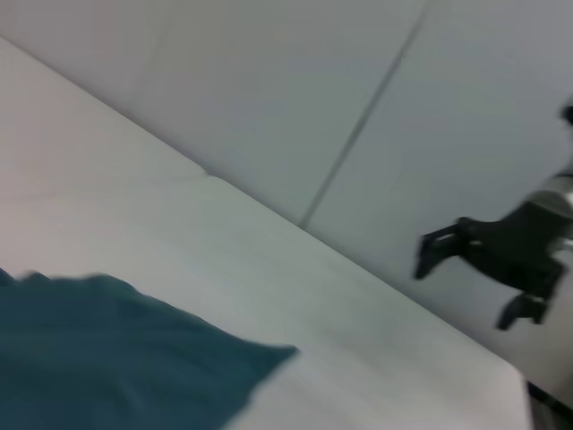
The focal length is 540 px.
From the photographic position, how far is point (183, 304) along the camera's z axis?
50.2 centimetres

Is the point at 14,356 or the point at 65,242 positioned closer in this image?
the point at 14,356

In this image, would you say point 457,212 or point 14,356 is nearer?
point 14,356

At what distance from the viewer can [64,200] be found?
57.1 cm

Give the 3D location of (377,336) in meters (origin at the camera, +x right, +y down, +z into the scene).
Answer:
(0.115, 0.141, 0.648)

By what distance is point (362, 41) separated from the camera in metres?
0.791

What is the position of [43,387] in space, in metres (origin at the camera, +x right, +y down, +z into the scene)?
(-0.146, 0.105, 0.340)

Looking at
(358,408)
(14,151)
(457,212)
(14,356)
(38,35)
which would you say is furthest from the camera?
(38,35)

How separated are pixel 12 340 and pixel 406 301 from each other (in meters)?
0.578

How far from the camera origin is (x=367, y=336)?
63.6 cm

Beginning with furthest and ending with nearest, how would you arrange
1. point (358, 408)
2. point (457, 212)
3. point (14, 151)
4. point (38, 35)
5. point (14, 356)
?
point (38, 35) → point (457, 212) → point (14, 151) → point (358, 408) → point (14, 356)

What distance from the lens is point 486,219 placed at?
30.38 inches

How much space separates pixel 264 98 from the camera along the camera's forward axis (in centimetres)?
86.1

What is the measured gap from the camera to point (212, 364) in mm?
440

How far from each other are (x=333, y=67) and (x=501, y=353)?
486mm

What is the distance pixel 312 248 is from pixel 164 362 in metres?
0.424

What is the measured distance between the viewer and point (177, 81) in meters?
0.914

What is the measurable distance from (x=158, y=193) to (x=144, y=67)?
32.2 centimetres

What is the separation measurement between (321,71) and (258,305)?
16.02 inches

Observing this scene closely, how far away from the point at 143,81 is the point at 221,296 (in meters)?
0.528

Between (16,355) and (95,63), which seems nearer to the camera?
(16,355)

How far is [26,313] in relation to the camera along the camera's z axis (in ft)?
1.281

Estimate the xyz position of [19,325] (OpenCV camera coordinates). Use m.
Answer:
(-0.179, 0.074, 0.377)
